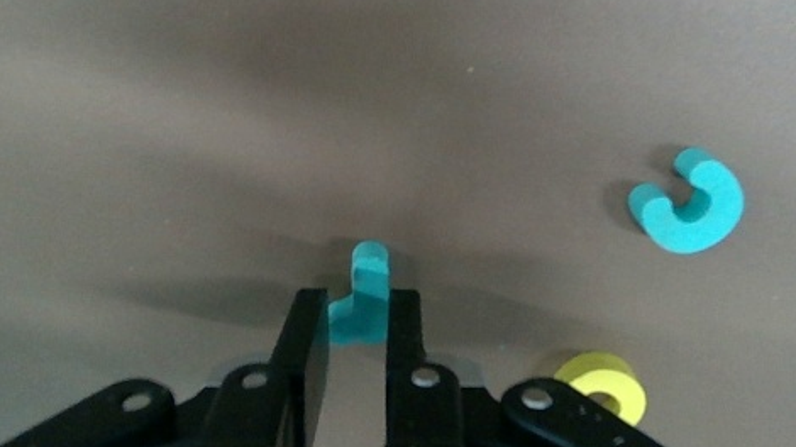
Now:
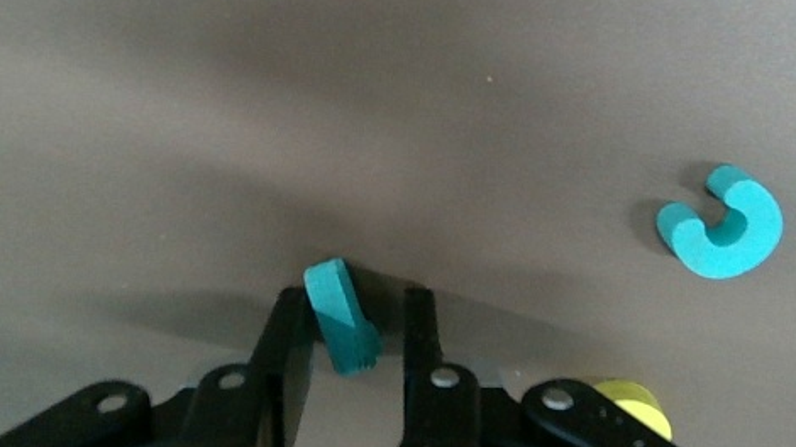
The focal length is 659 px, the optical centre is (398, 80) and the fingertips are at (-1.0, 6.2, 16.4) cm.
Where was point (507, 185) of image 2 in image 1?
[488, 170]
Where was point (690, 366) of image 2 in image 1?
[662, 337]
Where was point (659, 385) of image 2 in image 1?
[634, 355]
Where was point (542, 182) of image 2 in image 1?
[521, 166]
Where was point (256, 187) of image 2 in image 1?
[257, 175]
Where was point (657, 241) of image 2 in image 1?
[629, 219]
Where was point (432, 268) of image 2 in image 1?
[419, 250]
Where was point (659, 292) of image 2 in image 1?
[631, 267]
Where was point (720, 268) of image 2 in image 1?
[687, 243]
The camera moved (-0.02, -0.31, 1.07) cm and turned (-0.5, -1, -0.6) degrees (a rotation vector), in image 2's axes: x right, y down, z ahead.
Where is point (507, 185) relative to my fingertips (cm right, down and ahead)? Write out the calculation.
In image 1: (488, 170)
Lens distortion: small
With the camera's turn undone = (488, 170) rotated by (0.5, 1, 0.6) degrees = (499, 165)
Shift in y = 165 - 185 = -20 px
Pixels from centre = 165 - 80 = 85 px
Depth = (focal length · move down - pixels from centre · move ahead) / shift = (659 · (-0.31) - 85 · 1.07) / (-20) = (-204.29 - 90.95) / (-20) = -295.24 / (-20) = 14.8 cm
Right of the camera = (x - centre x) · depth / focal length = (507 - 398) · 14.8 / 659 = 2.4 cm
Down from the camera = (y - centre y) · depth / focal length = (185 - 80) · 14.8 / 659 = 2.4 cm
Offset = (right, down, depth) - fingertips = (2.4, 2.4, 14.8) - (-1.0, 6.2, 16.4) = (3.4, -3.8, -1.6) cm
Between the fingers? no
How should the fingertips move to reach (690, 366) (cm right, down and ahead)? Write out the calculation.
In image 1: (662, 337)
Lens distortion: small
With the camera's turn undone = (662, 337) rotated by (0.5, 1, 0.6) degrees = (672, 335)
Shift in y = 335 - 366 = -31 px
Pixels from centre = 335 - 80 = 255 px
Depth = (focal length · move down - pixels from centre · move ahead) / shift = (659 · (-0.31) - 255 · 1.07) / (-31) = (-204.29 - 272.85) / (-31) = -477.14 / (-31) = 15.4 cm
Right of the camera = (x - centre x) · depth / focal length = (690 - 398) · 15.4 / 659 = 6.8 cm
Down from the camera = (y - centre y) · depth / focal length = (366 - 80) · 15.4 / 659 = 6.7 cm
Offset = (right, down, depth) - fingertips = (6.8, 6.7, 15.4) - (-1.0, 6.2, 16.4) = (7.8, 0.5, -1.0) cm
Between the fingers? no
